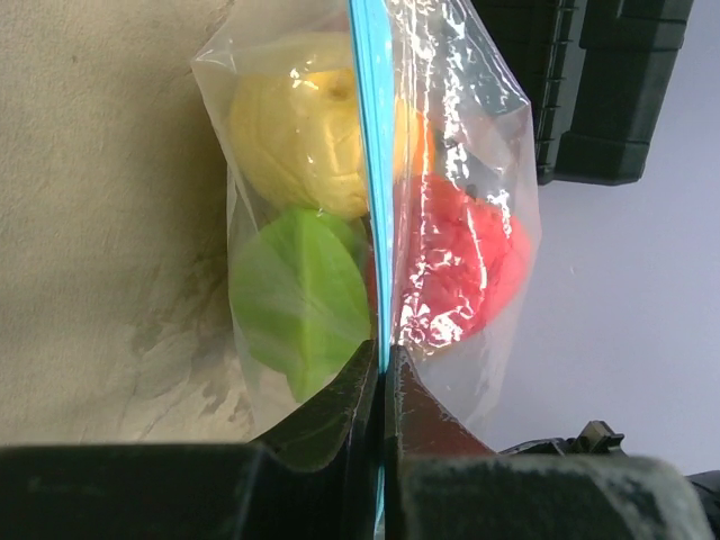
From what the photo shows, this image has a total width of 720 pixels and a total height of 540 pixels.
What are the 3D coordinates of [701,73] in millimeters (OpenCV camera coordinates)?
(410, -236, 540)

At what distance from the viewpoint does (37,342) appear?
17.4 cm

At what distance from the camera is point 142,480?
1.29 inches

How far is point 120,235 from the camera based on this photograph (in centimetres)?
19.4

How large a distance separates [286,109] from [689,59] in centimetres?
60.2

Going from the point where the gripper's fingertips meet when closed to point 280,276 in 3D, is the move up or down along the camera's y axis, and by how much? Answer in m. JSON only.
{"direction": "up", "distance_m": 0.023}

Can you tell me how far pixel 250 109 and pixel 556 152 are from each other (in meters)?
0.363

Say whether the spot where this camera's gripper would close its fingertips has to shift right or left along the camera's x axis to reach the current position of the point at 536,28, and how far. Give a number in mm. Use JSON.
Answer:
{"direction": "right", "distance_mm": 140}

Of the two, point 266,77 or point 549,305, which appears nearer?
point 266,77

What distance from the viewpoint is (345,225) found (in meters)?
0.164

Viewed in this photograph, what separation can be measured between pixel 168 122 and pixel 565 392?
595 millimetres

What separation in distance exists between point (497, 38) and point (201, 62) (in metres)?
0.332

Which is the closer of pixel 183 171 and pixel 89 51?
pixel 89 51

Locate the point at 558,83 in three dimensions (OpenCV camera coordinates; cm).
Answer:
(17.5, -16.4, 41.0)

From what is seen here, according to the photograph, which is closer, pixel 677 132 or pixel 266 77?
pixel 266 77

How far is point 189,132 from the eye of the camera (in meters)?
0.211

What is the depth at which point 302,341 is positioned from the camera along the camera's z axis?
173 mm

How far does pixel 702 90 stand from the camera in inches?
21.29

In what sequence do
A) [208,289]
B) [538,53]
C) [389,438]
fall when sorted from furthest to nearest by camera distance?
1. [538,53]
2. [208,289]
3. [389,438]

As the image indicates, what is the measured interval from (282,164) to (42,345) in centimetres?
10.3

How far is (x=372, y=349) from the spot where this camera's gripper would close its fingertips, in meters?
0.016

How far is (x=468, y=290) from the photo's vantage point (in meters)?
0.171

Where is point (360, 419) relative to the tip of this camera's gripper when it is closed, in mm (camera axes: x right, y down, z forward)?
(-8, 2, -60)

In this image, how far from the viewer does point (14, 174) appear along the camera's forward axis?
6.11 inches

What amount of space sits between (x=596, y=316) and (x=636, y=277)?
0.070 m

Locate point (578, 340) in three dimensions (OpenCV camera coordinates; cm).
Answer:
(29.0, 9.3, 61.5)

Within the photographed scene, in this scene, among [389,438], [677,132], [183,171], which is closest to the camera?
[389,438]
